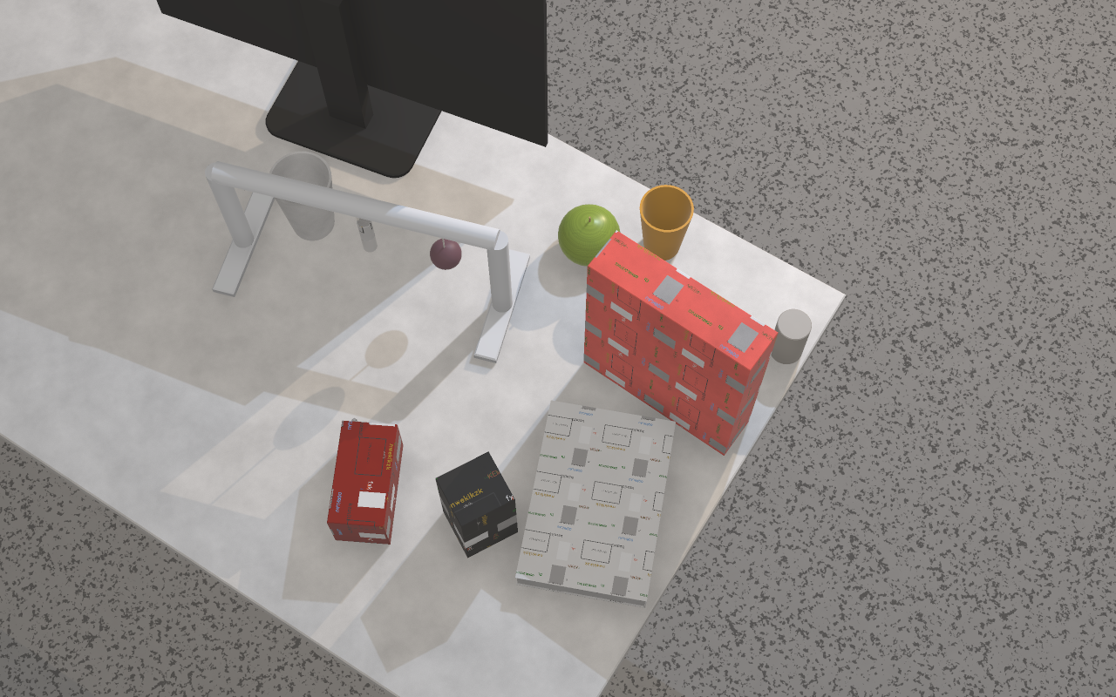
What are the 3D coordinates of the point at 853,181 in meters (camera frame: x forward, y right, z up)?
(2.787, 0.570, 0.322)

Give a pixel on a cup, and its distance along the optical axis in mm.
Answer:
(665,215), 1906 mm

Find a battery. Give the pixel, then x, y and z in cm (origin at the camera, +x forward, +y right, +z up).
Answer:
(367, 234), at (178.6, -23.6, 14.1)

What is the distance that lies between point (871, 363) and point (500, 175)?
96.3cm

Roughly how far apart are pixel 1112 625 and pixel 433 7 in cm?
156.6

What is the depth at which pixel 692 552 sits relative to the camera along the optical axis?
2486 mm

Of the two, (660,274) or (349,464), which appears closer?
(660,274)

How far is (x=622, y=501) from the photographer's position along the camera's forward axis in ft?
5.739

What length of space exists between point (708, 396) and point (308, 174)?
0.579 m

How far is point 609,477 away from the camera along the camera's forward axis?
1.761 m

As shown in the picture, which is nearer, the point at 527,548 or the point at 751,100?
the point at 527,548

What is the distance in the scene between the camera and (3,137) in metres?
1.998

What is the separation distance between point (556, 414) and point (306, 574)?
0.362 meters

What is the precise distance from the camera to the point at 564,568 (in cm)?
171.5

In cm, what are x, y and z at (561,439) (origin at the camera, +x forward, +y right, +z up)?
(178.2, 0.4, -11.2)

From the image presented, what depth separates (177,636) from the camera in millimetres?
2428

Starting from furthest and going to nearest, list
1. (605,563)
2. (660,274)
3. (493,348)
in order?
(493,348), (605,563), (660,274)

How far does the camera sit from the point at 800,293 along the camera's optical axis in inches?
74.78

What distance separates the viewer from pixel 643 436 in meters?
1.784
